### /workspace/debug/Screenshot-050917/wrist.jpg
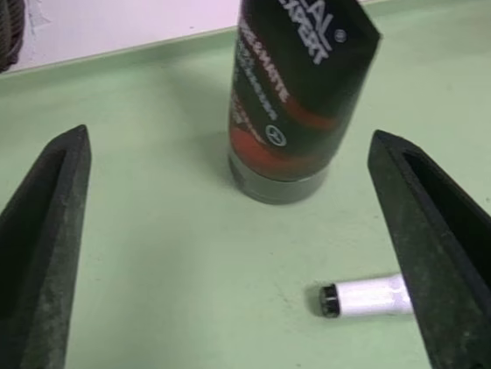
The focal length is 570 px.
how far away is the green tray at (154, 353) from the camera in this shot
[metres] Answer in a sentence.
That's 0.231 m.
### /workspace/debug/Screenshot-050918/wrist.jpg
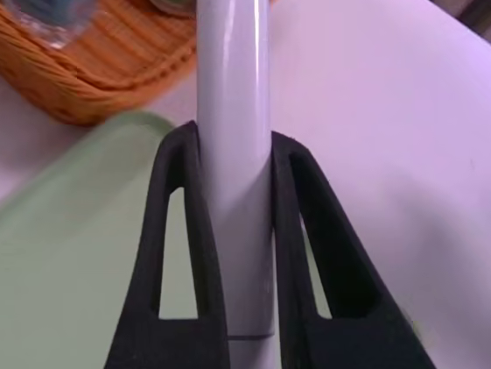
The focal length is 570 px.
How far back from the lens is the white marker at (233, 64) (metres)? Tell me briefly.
0.124 m, roughly.
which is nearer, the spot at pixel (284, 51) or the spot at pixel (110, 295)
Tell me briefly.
Closer: the spot at pixel (110, 295)
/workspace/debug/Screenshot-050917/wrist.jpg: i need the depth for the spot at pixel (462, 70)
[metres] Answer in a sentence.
It's roughly 0.307 m from the lens.
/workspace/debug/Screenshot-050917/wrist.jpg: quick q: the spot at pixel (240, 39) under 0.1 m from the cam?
nope
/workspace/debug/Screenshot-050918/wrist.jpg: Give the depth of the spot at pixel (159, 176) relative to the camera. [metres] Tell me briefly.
Around 0.115 m.
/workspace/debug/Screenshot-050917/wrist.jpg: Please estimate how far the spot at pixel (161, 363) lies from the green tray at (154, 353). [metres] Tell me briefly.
Roughly 0.005 m.
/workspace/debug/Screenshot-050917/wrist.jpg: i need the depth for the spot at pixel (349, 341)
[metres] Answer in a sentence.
I'd estimate 0.239 m.
